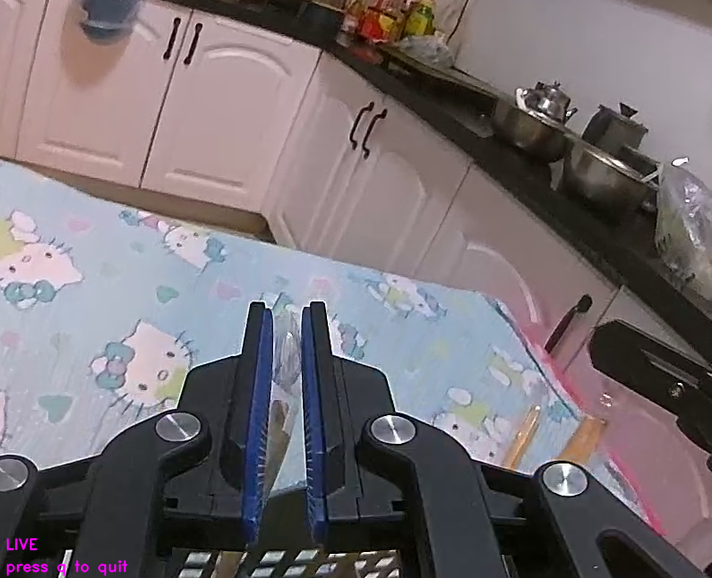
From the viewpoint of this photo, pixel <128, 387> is 375mm away.
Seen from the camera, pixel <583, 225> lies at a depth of 705mm.
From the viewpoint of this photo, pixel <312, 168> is 1523mm away.
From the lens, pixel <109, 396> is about 360mm away.
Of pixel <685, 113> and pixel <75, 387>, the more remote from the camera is pixel <685, 113>.
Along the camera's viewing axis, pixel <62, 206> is 517mm out.
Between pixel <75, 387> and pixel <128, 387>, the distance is 40mm.
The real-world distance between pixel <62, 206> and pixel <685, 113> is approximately 1273mm.
